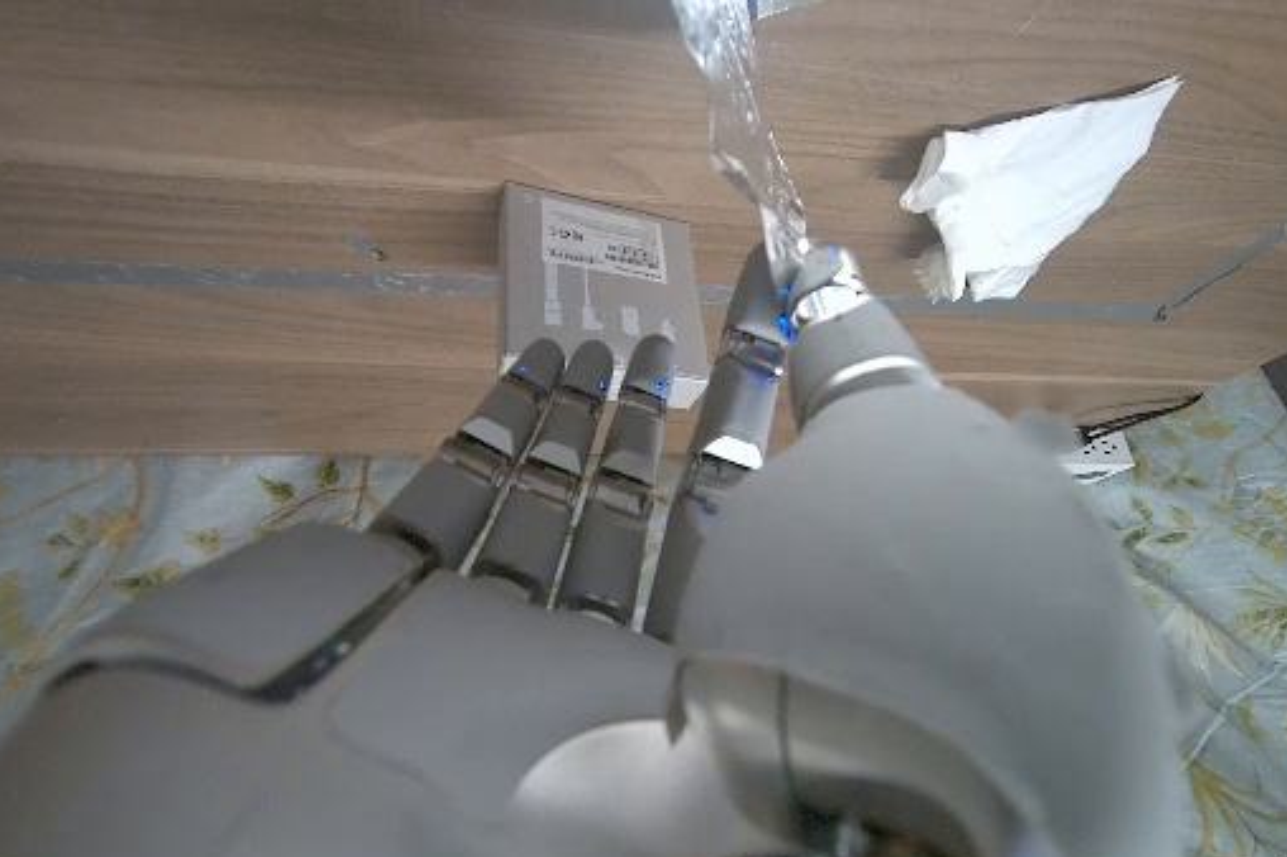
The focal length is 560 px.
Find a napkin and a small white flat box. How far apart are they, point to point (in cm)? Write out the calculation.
Napkin: at (1042, 176), depth ≈ 31.2 cm
Small white flat box: at (604, 280), depth ≈ 29.6 cm
Offset in the image plane ≈ 24.9 cm
Depth offset = 31.2 − 29.6 = 1.6 cm
Straight-line distance = √(offset in the image plane² + depth offset²) = √(24.9² + 1.6²) = 25.0 cm
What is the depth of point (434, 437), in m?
0.557
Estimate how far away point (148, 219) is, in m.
0.303
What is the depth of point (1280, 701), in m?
0.605
